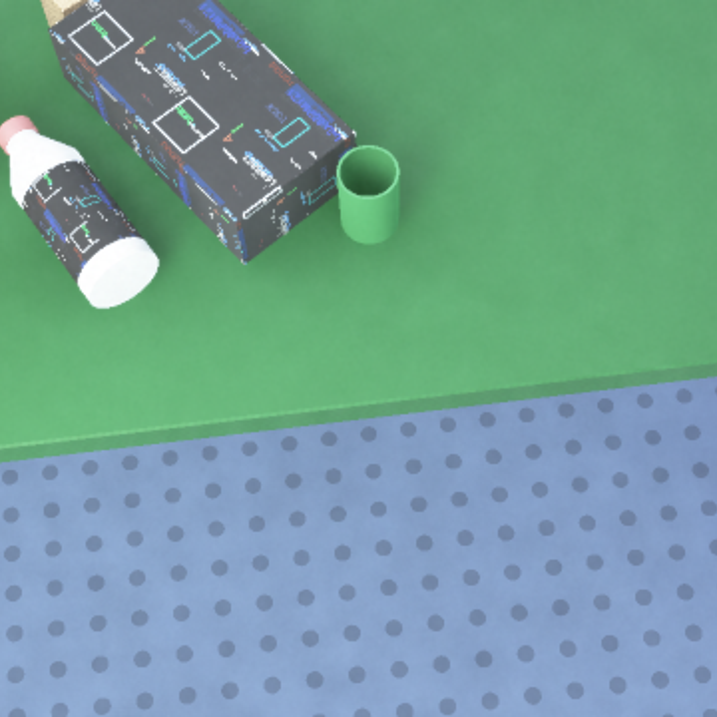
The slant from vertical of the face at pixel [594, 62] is 90 degrees.
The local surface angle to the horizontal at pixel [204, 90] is 0 degrees.
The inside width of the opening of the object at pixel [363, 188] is 1.6 inches.
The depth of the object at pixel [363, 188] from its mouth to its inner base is 2.5 inches.
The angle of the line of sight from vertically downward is 25 degrees.
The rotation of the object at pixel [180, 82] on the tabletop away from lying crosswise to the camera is 49 degrees.
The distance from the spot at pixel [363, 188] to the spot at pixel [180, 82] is 6.2 inches.
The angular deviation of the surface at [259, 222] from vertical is 0 degrees.
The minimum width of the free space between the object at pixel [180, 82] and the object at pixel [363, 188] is 0.4 inches.
